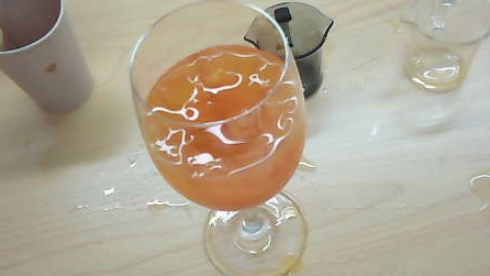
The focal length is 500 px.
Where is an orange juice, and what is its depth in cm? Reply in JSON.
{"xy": [222, 123], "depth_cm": 19.6}
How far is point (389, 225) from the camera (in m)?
0.358
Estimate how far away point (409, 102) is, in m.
0.408
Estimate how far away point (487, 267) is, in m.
0.335
